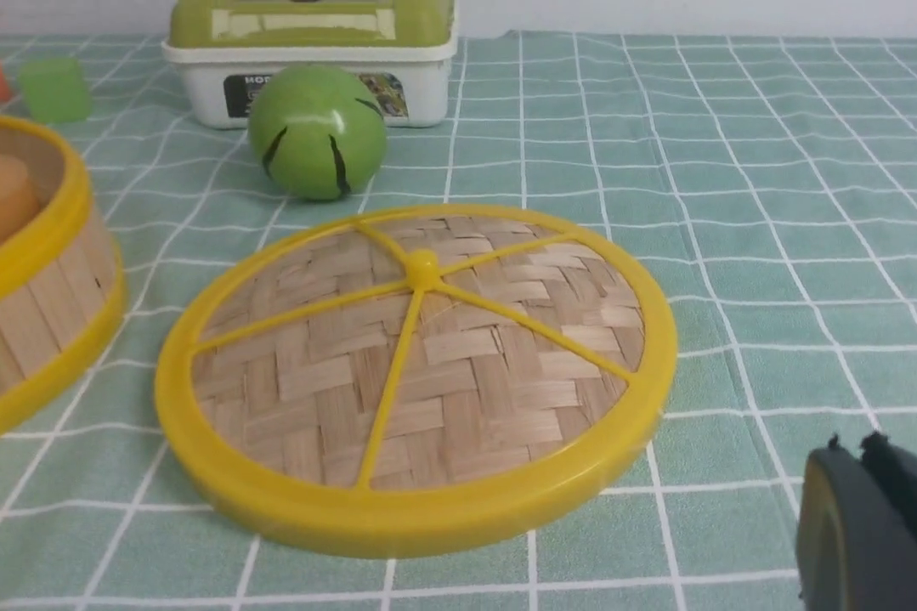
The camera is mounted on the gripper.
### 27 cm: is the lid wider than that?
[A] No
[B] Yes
[A] No

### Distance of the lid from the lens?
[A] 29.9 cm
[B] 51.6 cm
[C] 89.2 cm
[A] 29.9 cm

